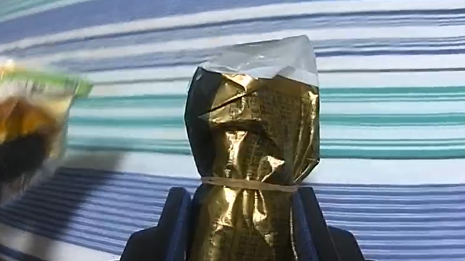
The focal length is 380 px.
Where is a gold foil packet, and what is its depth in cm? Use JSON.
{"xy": [250, 115], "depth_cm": 11.8}
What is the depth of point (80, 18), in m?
0.354
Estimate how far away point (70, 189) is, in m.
0.216
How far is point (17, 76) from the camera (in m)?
0.155
